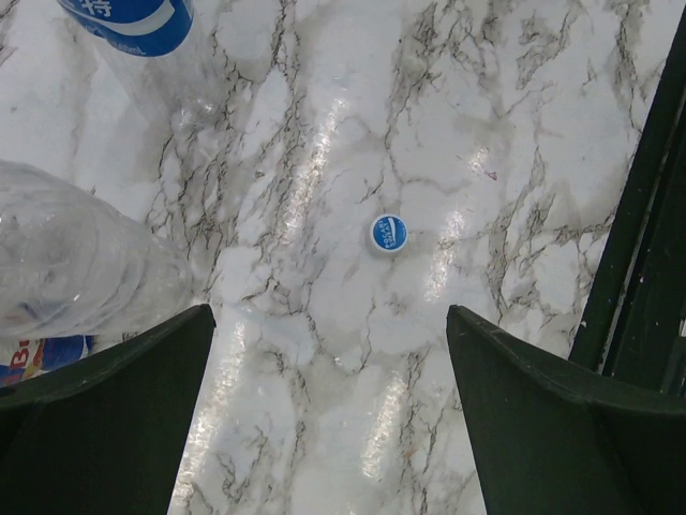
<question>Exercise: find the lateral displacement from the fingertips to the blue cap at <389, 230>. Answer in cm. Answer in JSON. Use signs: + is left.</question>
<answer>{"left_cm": -3.8}</answer>
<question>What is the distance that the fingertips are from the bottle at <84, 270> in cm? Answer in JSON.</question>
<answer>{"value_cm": 9.0}</answer>
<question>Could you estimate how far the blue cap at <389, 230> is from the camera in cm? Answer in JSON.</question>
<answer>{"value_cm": 30.4}</answer>
